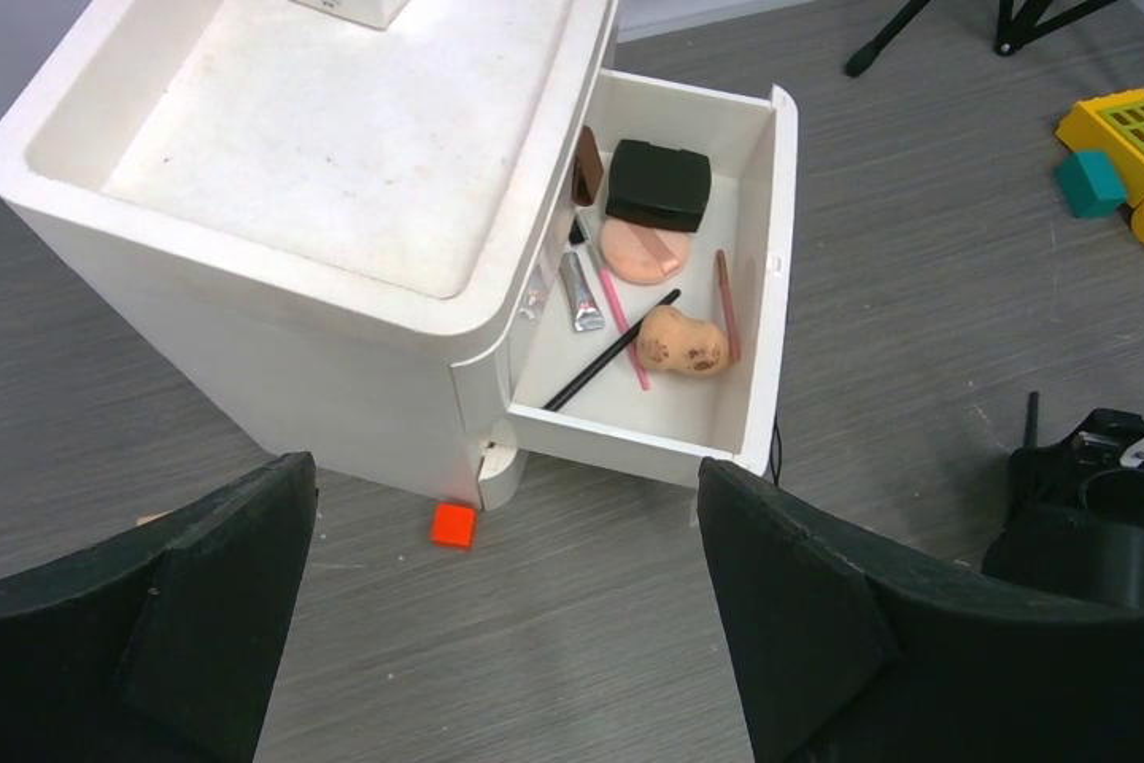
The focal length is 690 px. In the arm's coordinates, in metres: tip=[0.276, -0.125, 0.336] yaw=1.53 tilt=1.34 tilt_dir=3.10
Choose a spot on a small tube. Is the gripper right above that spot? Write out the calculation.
Small tube: at (588, 318)
Going straight down, the gripper lands at: (513, 641)
Offset right in the image ~ 0.047 m
Offset up in the image ~ 0.179 m
Image right, in the arm's axes = (cos(yaw), sin(yaw)) = (cos(1.53), sin(1.53)) = (0.041, 0.999)
Image up, in the arm's axes = (-sin(yaw), cos(yaw)) = (-0.999, 0.041)
Move = offset right * image right + offset up * image up = 0.047 * (0.041, 0.999) + 0.179 * (-0.999, 0.041) = (-0.177, 0.054) m
Target = tip + move = (0.276, -0.125) + (-0.177, 0.054) = (0.099, -0.071) m
Length of the move = sqrt((-0.177)**2 + 0.054**2) = 0.185 m
Lined up (within 0.02 m)? 0.185 >= 0.02, so no
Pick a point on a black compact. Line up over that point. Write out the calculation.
Black compact: at (658, 175)
Going straight down, the gripper lands at: (513, 641)
Offset right in the image ~ 0.095 m
Offset up in the image ~ 0.272 m
Image right, in the arm's axes = (cos(yaw), sin(yaw)) = (cos(1.53), sin(1.53)) = (0.041, 0.999)
Image up, in the arm's axes = (-sin(yaw), cos(yaw)) = (-0.999, 0.041)
Move = offset right * image right + offset up * image up = 0.095 * (0.041, 0.999) + 0.272 * (-0.999, 0.041) = (-0.268, 0.106) m
Target = tip + move = (0.276, -0.125) + (-0.268, 0.106) = (0.008, -0.019) m
Length of the move = sqrt((-0.268)**2 + 0.106**2) = 0.288 m
Lined up before the move (within 0.02 m)? 0.288 >= 0.02, so no
